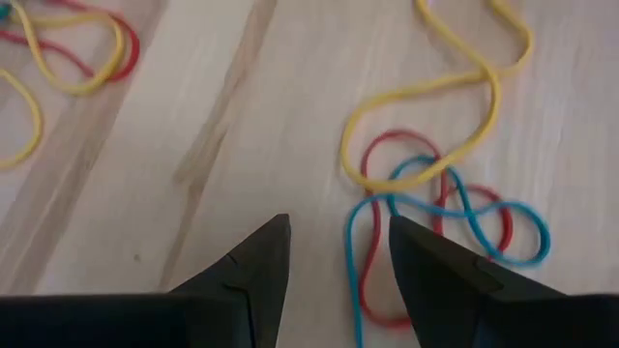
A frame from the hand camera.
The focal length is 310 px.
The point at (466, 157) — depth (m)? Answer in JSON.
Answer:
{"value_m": 0.133}
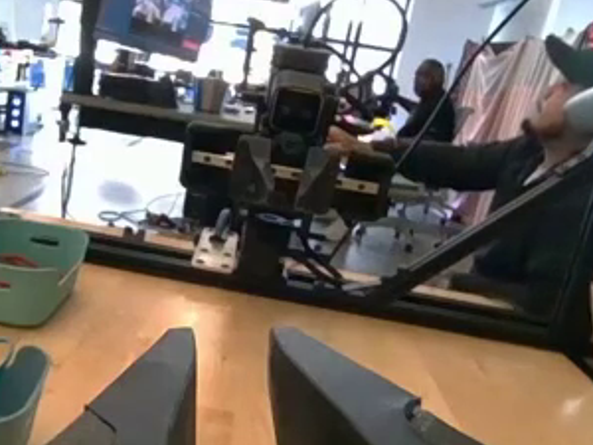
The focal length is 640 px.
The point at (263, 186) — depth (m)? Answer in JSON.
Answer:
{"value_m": 0.538}
